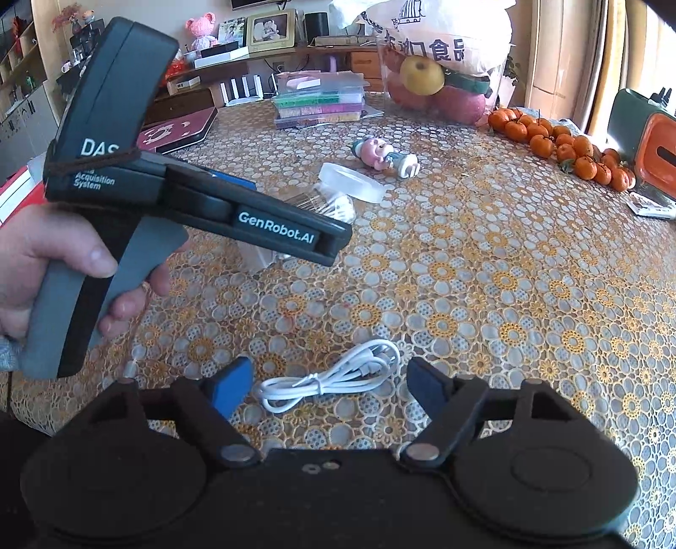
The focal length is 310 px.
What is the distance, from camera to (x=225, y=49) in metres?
1.346

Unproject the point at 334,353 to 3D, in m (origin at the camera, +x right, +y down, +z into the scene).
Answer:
(0.002, 0.038, 0.180)

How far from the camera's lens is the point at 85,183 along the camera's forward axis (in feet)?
0.276

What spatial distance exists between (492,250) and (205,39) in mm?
2201

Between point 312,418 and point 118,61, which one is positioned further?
point 312,418

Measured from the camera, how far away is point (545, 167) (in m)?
0.320

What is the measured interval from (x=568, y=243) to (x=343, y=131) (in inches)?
12.49

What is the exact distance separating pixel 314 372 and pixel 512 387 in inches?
4.54

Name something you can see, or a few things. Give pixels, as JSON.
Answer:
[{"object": "white cable", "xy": [334, 380]}]

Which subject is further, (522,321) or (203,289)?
(203,289)

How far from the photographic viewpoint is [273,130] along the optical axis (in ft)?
1.403

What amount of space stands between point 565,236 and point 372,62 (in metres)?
1.430

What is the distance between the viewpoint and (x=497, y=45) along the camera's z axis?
29.0cm

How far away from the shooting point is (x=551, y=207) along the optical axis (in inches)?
10.27

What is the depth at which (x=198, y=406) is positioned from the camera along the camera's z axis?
0.072 m

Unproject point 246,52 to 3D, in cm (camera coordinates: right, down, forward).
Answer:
(-51.1, -142.3, 146.1)

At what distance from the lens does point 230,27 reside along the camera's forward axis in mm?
1416

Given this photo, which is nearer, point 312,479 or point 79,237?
point 312,479
